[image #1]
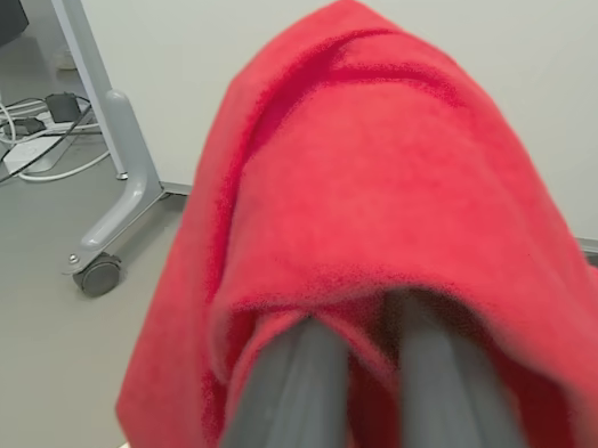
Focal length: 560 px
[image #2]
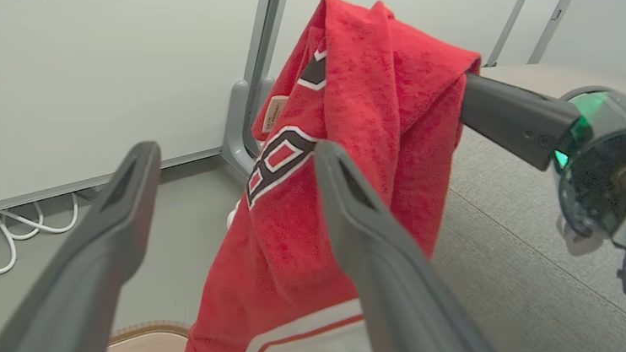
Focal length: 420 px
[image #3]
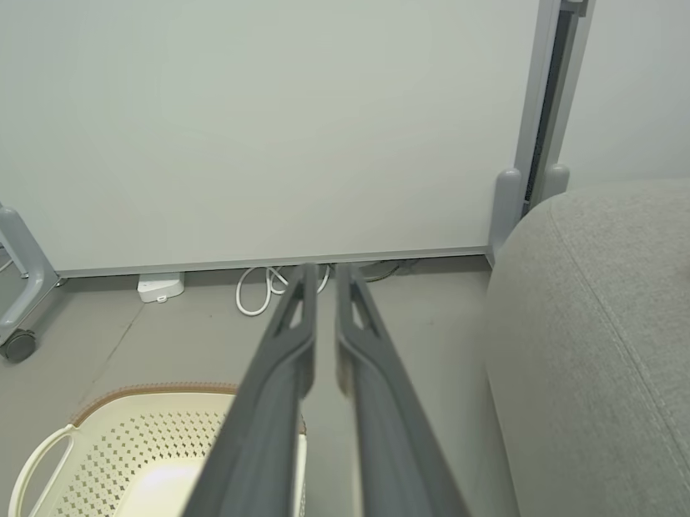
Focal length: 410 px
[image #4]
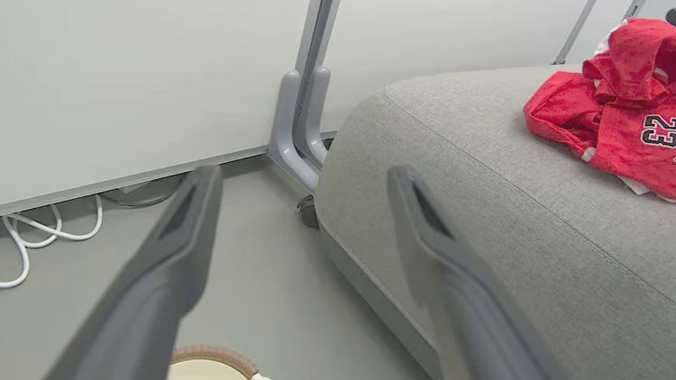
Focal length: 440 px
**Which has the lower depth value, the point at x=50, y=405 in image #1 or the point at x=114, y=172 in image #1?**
the point at x=50, y=405 in image #1

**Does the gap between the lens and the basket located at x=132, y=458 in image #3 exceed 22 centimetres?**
yep

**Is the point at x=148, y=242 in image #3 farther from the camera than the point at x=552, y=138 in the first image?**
yep

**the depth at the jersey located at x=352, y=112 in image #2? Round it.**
17 centimetres

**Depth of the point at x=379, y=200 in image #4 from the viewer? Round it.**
57 centimetres

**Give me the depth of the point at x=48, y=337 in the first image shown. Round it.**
83 centimetres

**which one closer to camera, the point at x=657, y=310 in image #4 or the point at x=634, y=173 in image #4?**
the point at x=657, y=310 in image #4

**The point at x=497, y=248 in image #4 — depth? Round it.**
45 centimetres

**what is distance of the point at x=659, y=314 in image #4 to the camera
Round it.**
37 centimetres

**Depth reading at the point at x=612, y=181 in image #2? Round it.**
14 centimetres

